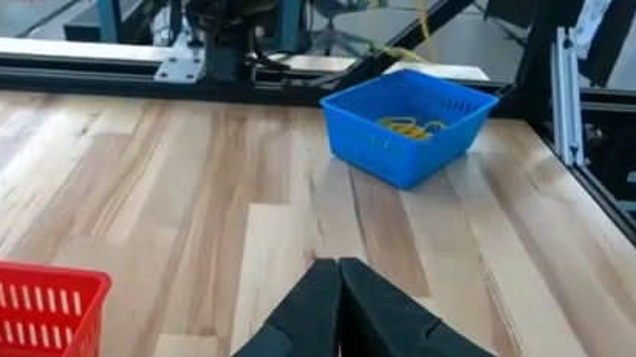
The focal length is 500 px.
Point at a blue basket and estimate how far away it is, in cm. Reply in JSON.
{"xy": [404, 93], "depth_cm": 55.7}
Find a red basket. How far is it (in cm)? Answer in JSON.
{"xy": [11, 312], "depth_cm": 27.0}
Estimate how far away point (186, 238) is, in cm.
38.2
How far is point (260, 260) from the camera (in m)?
0.366
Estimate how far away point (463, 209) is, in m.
0.436
